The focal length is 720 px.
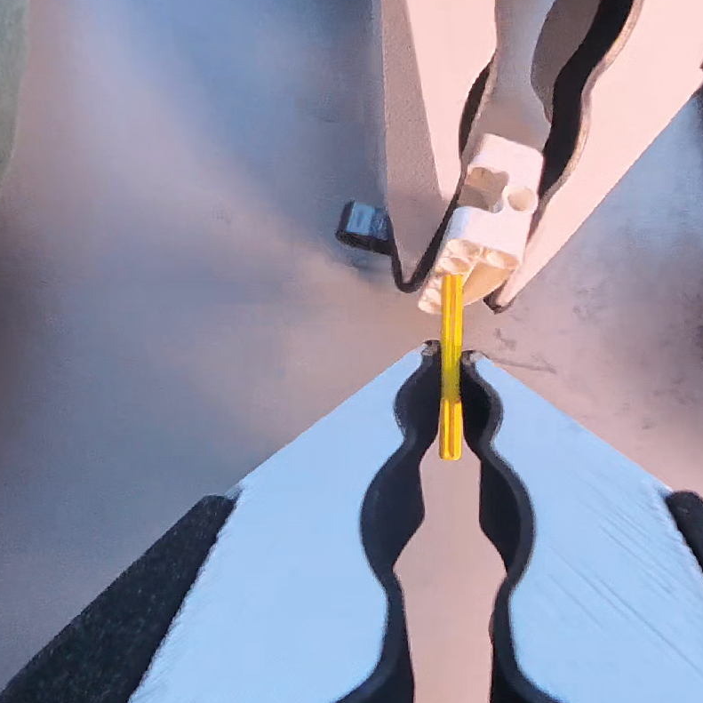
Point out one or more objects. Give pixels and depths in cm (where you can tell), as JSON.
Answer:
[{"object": "thin yellow axle", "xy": [450, 387]}, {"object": "white connector", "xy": [487, 220], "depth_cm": 14.4}]

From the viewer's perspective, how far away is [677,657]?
0.066 m

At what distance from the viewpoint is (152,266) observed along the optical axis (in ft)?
0.587

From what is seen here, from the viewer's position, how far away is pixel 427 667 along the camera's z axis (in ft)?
0.531

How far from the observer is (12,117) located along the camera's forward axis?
161 mm

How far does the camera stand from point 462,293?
0.515 ft

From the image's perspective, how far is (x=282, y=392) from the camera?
0.575ft
